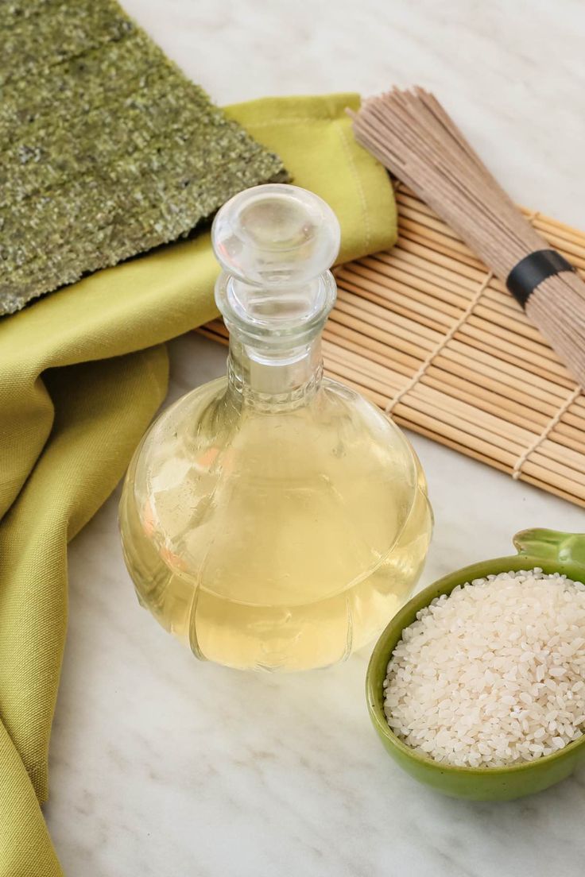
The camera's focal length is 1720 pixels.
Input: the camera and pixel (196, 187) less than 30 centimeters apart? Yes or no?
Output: no
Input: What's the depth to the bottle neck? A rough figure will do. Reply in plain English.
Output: The depth is 56 centimeters.
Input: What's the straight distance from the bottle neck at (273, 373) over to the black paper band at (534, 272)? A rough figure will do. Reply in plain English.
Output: About 21 centimeters.
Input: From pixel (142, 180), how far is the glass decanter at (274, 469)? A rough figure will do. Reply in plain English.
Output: Approximately 21 centimeters.
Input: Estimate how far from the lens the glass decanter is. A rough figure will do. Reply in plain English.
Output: Around 59 centimeters.
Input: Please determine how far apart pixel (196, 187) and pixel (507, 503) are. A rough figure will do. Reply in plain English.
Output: Around 19 centimeters, point to point.
